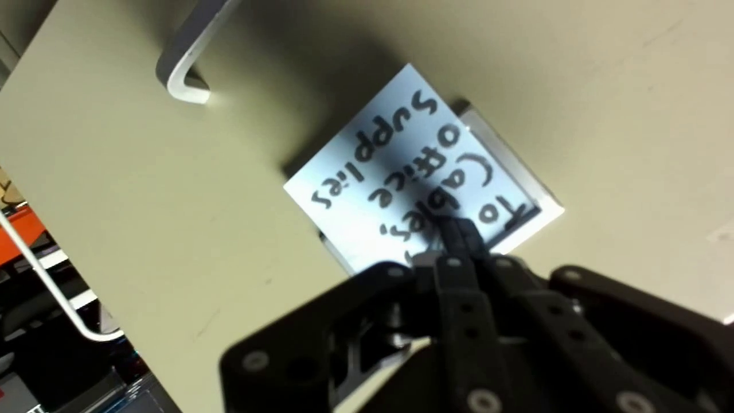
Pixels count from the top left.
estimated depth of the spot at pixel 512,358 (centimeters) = 8.9
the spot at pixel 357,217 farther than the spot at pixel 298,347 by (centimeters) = 9.2
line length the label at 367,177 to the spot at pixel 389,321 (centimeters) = 7.2
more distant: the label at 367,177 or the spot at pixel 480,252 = label at 367,177
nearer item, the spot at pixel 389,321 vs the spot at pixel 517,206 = spot at pixel 389,321
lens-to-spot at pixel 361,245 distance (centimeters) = 18.3
